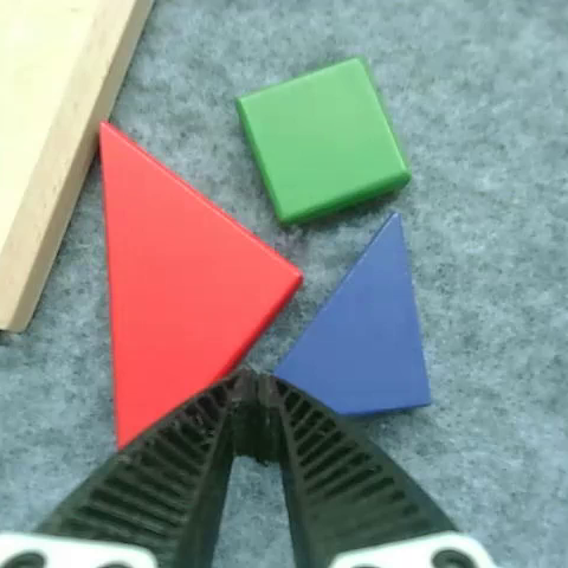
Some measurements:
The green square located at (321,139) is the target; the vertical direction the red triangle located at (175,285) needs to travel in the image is up.
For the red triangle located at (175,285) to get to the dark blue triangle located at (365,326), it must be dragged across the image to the right.
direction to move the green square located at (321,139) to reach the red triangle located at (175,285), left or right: left
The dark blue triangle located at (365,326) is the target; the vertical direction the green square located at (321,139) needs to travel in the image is down.
